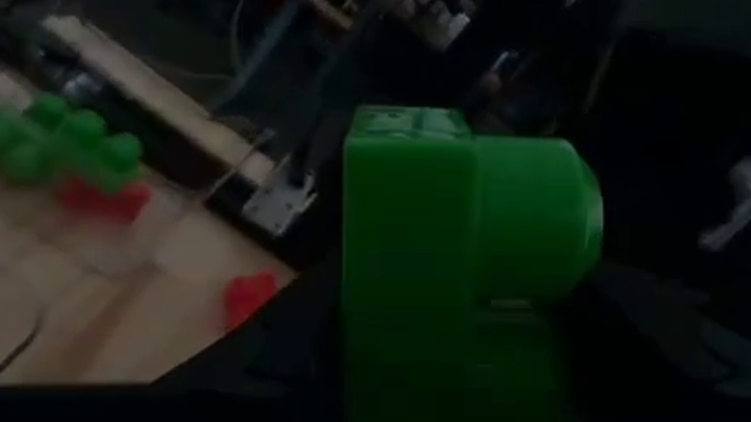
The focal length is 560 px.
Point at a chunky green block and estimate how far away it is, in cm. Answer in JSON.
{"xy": [471, 209], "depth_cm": 7.9}
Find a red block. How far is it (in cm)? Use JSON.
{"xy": [81, 198], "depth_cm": 45.2}
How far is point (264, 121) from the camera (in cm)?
293.7
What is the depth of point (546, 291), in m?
0.09
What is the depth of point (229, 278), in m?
0.52
